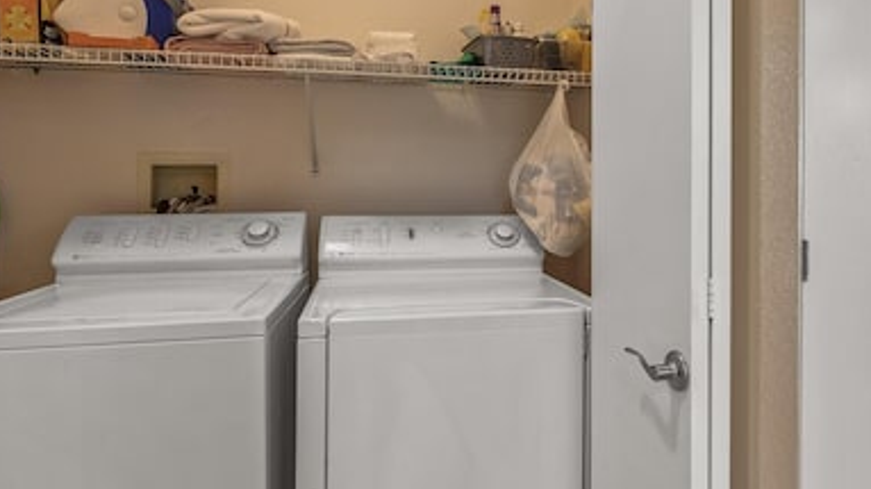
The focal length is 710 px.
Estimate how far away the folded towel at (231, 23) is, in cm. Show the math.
Endpoints: (177, 22), (300, 30)
Physical size ≈ 35.1 cm
Size in the image = √((300 − 177)² + (30 − 22)²) = 123 px
Depth = focal length × physical size ÷ size in the image = 710 × 35.1 ÷ 123 = 202.6 cm
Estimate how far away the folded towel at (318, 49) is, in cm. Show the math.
Endpoints: (269, 46), (357, 49)
Physical size ≈ 26.4 cm
Size in the image = √((357 − 269)² + (49 − 46)²) = 88 px
Depth = focal length × physical size ÷ size in the image = 710 × 26.4 ÷ 88 = 213.0 cm
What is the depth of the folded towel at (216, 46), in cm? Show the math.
Endpoints: (166, 44), (268, 47)
Physical size ≈ 29.2 cm
Size in the image = √((268 − 166)² + (47 − 44)²) = 102 px
Depth = focal length × physical size ÷ size in the image = 710 × 29.2 ÷ 102 = 203.3 cm
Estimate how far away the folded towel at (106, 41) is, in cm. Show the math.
Endpoints: (64, 38), (161, 45)
Physical size ≈ 26.8 cm
Size in the image = √((161 − 64)² + (45 − 38)²) = 97 px
Depth = focal length × physical size ÷ size in the image = 710 × 26.8 ÷ 97 = 196.2 cm
